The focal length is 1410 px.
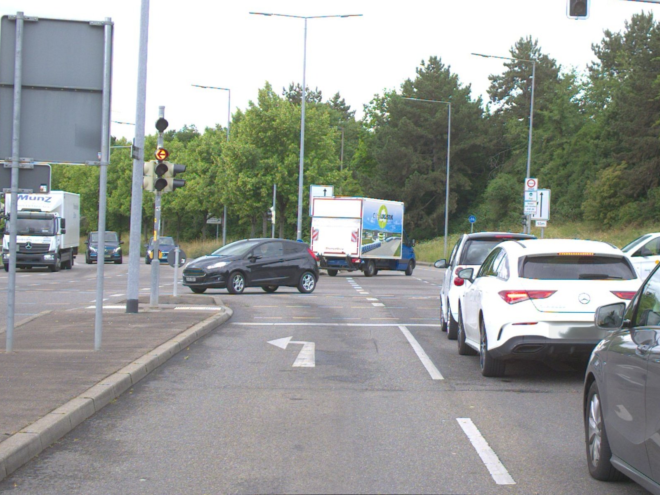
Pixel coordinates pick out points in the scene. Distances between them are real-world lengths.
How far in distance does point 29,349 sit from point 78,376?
11.1 ft

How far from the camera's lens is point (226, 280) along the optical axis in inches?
1425

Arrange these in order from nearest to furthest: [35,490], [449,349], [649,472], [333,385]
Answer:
[649,472], [35,490], [333,385], [449,349]

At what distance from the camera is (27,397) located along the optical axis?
11.5 meters

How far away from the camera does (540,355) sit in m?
13.8

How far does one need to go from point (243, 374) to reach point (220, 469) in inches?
233

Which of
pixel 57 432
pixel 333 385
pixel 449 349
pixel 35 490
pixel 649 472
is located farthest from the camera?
pixel 449 349

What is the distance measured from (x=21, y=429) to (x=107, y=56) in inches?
276

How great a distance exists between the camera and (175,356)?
1577cm

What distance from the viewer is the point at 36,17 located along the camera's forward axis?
15.6m

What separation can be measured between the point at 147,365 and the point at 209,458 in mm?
5067

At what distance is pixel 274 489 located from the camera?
834 cm

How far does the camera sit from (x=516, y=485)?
334 inches

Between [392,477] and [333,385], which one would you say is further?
[333,385]

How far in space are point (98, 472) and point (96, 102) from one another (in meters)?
7.77

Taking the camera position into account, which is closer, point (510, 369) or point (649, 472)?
point (649, 472)

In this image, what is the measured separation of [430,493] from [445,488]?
28cm

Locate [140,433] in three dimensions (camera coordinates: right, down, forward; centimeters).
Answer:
(-141, 137, 1055)

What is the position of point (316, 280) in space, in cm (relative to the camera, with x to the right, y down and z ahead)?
(-36, 87, 3760)

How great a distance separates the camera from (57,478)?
857cm

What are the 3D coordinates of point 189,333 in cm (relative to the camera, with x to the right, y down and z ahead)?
(-188, 114, 1889)

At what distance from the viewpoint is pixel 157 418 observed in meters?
11.3

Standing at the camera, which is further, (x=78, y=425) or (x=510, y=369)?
(x=510, y=369)
